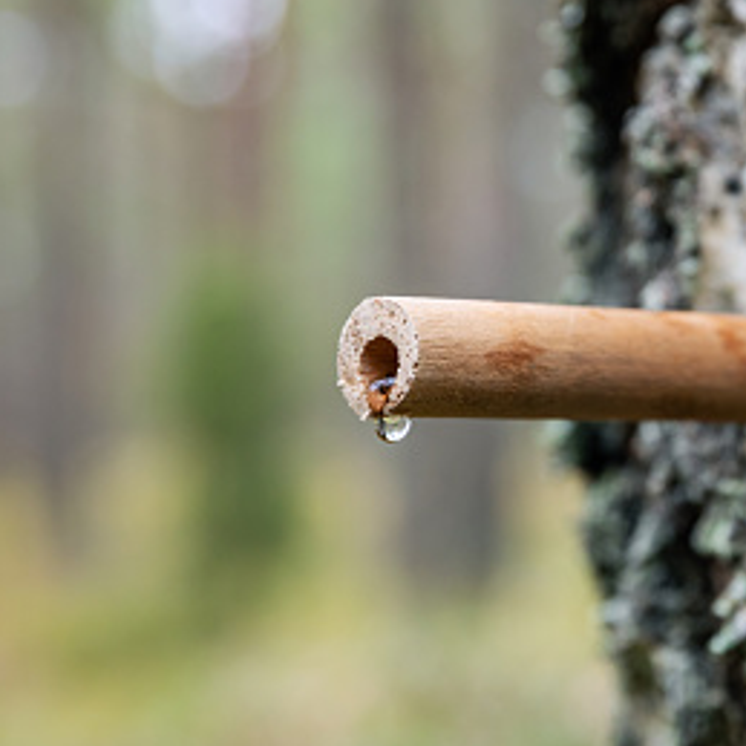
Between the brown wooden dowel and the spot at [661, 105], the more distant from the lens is the spot at [661, 105].
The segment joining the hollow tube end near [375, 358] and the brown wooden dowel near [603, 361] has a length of 3.4 cm.
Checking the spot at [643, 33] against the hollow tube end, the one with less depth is the hollow tube end.
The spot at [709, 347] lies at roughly 28.7 cm from the camera.
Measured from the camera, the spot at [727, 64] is 34.4 cm away.
